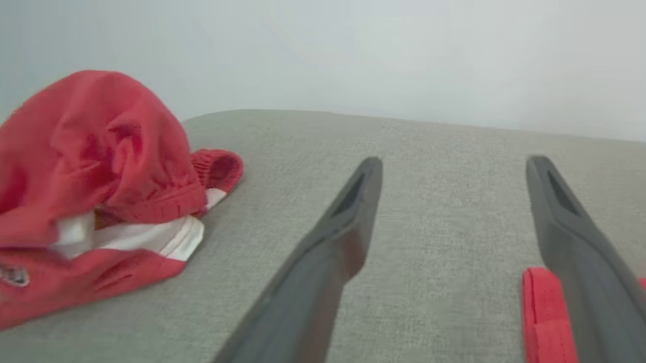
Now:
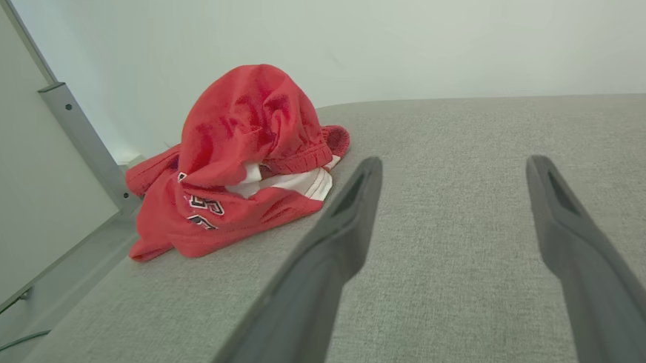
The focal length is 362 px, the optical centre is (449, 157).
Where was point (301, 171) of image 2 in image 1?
[156, 222]
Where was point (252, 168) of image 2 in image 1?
[72, 225]
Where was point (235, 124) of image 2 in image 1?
[59, 155]
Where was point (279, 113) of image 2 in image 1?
[127, 144]
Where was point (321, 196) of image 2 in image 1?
[183, 254]
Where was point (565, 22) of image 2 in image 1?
[517, 51]
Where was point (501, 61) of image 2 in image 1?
[445, 82]
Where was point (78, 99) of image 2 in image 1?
out of view
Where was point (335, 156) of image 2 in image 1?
[219, 192]
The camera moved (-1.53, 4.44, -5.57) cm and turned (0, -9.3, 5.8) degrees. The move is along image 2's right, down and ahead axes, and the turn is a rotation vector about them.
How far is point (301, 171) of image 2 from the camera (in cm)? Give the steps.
In image 1: (156, 222)
Lens distortion: too large to triangulate
Depth by eye ≈ 29.9 cm
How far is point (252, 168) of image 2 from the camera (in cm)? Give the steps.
In image 1: (72, 225)
Lens distortion: too large to triangulate
Depth by eye ≈ 25.8 cm
